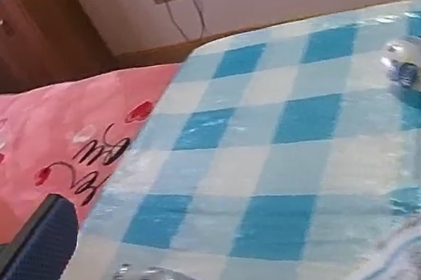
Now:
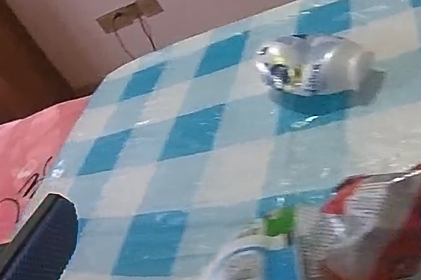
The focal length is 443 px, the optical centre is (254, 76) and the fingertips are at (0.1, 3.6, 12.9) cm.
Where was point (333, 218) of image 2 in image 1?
out of view
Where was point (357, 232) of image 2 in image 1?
out of view
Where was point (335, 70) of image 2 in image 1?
out of view
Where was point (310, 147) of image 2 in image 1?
out of view
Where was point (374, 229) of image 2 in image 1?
out of view
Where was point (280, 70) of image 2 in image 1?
[410, 69]
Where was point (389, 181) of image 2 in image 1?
out of view
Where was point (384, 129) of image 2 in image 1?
out of view
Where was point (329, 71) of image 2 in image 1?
out of view
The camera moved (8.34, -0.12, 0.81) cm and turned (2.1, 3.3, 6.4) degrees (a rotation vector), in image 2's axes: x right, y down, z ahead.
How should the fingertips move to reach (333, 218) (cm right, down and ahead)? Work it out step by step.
Same point in image 1: out of view, so can't triangulate
Depth ≈ 18.2 cm
Right of the camera ≈ 3.4 cm
Down from the camera ≈ 6.1 cm
Offset = (right, down, depth) - fingertips = (3.4, 6.1, 18.2) - (0.1, 3.6, 12.9) = (3.3, 2.5, 5.3) cm
Would the fingertips close on that exact spot? no
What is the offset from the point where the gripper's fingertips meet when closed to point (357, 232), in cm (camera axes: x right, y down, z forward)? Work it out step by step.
Same point in image 1: out of view, so can't triangulate
Depth ≈ 16.2 cm
Right of the camera ≈ 4.0 cm
Down from the camera ≈ 6.1 cm
Offset = (right, down, depth) - fingertips = (4.0, 6.1, 16.2) - (0.1, 3.6, 12.9) = (3.9, 2.5, 3.3) cm
Would the fingertips close on that exact spot? no
